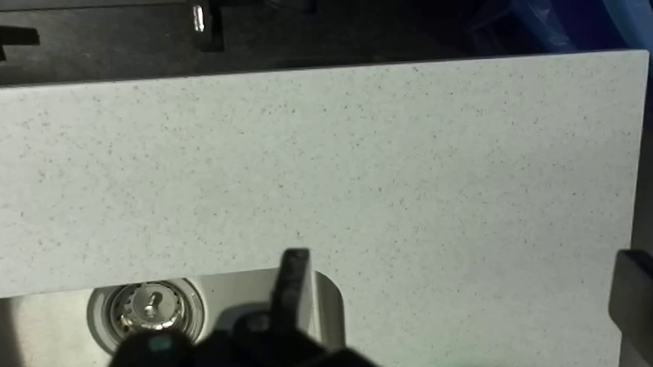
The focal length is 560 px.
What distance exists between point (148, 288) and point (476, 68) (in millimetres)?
415

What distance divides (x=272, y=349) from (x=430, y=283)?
0.38m

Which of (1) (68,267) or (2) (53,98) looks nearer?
(2) (53,98)

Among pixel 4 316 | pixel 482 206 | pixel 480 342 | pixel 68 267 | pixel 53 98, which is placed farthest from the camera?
pixel 4 316

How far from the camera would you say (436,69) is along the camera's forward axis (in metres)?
0.42

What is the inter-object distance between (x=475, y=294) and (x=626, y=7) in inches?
10.73

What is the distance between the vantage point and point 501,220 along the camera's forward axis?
1.507ft

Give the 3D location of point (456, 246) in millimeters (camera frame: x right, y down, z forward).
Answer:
(108, 52, 460)

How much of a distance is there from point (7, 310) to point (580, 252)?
561mm

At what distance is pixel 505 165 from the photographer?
44.8 centimetres

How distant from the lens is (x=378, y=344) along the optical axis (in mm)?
473

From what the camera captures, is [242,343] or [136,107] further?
[136,107]

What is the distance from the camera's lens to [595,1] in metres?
0.57

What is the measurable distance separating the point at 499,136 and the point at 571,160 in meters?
0.07

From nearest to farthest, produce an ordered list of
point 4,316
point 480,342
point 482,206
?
point 482,206 < point 480,342 < point 4,316

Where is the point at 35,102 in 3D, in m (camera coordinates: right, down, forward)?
(-0.199, -0.055, 0.396)

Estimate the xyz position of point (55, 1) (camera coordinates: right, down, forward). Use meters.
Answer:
(-0.214, -0.143, 0.458)

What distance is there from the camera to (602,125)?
44.9 centimetres

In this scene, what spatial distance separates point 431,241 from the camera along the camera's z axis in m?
0.46

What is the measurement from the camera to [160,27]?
1097mm

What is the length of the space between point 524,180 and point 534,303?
4.48 inches

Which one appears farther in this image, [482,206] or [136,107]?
[482,206]

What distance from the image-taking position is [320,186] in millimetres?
434
